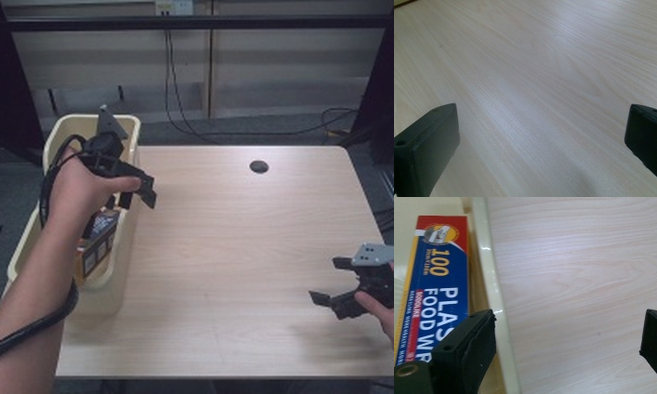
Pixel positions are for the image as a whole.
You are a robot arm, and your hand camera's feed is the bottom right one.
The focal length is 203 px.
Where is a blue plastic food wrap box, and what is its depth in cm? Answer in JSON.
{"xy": [440, 295], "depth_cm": 16.6}
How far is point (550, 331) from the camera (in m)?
0.31
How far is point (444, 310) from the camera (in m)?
0.16
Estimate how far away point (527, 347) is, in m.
0.30
